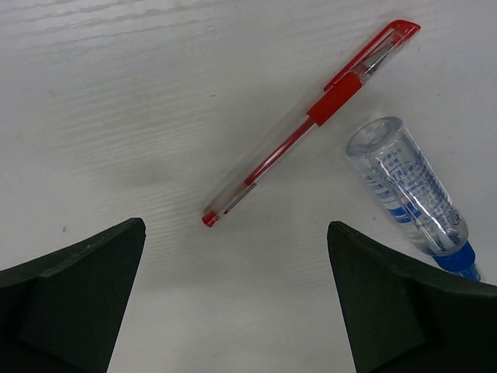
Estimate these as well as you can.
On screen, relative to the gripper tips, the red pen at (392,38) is higher.
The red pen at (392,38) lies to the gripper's right.
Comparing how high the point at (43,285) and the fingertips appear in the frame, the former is lower.
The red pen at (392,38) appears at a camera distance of 15 cm.
